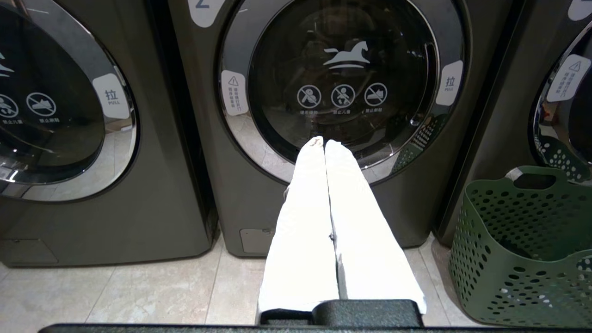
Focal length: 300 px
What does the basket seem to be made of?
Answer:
It seems to be made of plastic.
How far is the floor at (138,291) from me, looking through this camera?
Answer:
90.0 centimetres
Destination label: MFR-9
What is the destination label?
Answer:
MFR-9
Could you estimate how far pixel (565,286) is from the camera?
Answer:
64.1 centimetres
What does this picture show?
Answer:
It shows the gripper of a robot or hand-held device in front of a row of dark front-loading washing machines or dryers, with a green basket on the right.
Camera-to-pixel (314,100) range?
Answer:
67.4 centimetres
From the camera's point of view, how much farther is pixel (449,214) than pixel (273,37)?
Answer:
34.2 centimetres
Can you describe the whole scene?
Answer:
Three dark front-loading laundry machines stand side by side on a light tiled floor, with labels and warning symbols on their round doors. A green basket with holes sits on the right. The white fingers of a gripper reach up from the bottom toward the middle machine.
